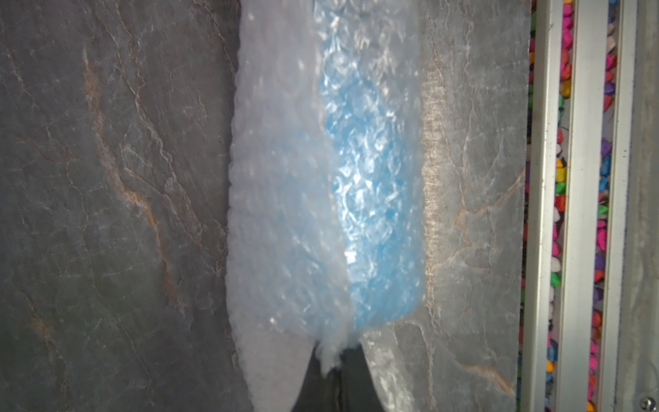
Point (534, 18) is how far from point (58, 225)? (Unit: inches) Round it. 14
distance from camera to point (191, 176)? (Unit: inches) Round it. 6
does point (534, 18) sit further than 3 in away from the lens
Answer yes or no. Yes.
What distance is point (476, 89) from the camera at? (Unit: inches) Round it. 6
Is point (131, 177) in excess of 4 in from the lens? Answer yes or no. Yes.
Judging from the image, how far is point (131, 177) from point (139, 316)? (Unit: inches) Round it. 4
